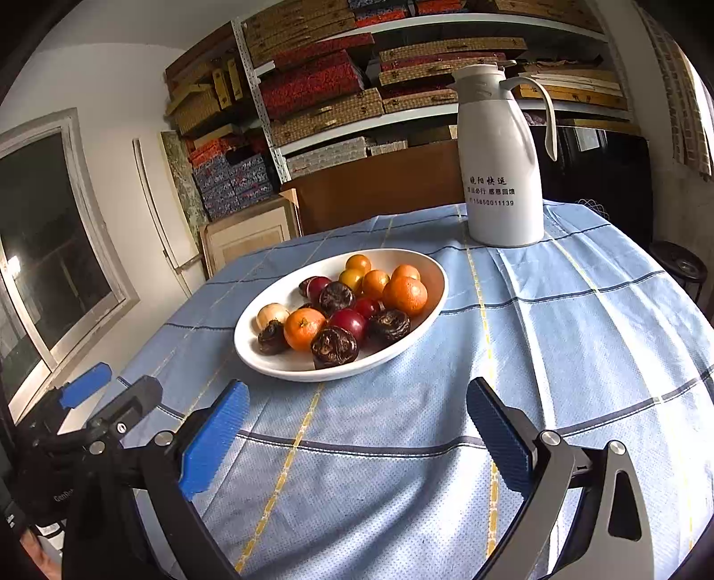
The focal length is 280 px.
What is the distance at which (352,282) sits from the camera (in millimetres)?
345

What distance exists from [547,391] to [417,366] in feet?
0.395

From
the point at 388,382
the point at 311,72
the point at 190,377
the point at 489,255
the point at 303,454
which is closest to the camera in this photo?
the point at 303,454

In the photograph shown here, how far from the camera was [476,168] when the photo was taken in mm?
357

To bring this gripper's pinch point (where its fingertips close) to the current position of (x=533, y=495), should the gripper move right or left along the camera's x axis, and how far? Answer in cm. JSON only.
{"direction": "right", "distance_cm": 4.0}

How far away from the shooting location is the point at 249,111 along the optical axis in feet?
4.135

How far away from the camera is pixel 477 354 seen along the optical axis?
22.7 cm

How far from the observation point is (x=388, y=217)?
2.186 feet

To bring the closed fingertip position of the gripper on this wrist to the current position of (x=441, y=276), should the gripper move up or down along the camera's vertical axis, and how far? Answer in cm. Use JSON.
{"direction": "up", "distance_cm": 6.8}

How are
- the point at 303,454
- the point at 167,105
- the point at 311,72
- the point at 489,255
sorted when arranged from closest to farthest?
the point at 303,454 → the point at 489,255 → the point at 311,72 → the point at 167,105

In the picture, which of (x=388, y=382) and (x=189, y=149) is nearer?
(x=388, y=382)

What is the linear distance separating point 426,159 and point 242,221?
0.968 meters

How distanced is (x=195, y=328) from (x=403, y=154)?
3.508 ft

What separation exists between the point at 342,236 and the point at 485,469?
570 mm

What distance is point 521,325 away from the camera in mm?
242

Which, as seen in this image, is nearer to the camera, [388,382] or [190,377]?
[388,382]

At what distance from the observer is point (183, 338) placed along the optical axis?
0.424 meters

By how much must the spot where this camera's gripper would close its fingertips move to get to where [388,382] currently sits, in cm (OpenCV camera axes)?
(2.5, 3.3, 10.6)

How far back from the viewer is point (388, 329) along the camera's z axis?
0.247 meters

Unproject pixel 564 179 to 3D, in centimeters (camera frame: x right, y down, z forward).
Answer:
(94.4, -57.2, 90.0)

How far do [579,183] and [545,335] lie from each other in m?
1.235

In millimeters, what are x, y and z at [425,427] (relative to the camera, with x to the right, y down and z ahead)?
(50, 93, 188)

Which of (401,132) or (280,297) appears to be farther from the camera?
(401,132)

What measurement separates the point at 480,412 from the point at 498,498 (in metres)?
0.089

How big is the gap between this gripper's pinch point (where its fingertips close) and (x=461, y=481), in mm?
98

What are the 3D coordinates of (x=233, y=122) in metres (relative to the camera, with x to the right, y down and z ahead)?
(-0.785, -1.129, 1.309)

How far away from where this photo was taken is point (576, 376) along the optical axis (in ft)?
0.555
